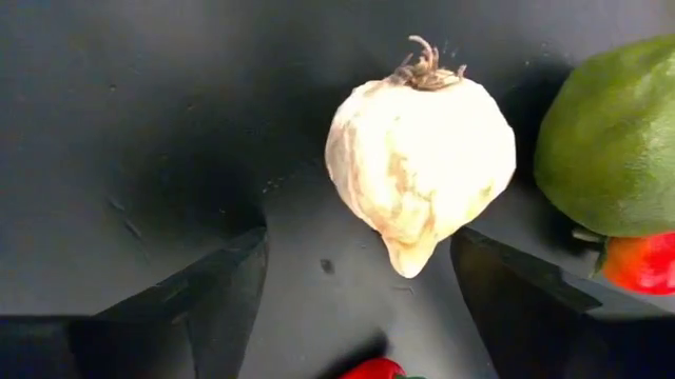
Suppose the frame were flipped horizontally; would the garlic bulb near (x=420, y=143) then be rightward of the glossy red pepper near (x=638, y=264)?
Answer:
yes
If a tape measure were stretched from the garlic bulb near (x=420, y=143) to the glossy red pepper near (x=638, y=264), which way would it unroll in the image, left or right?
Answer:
right
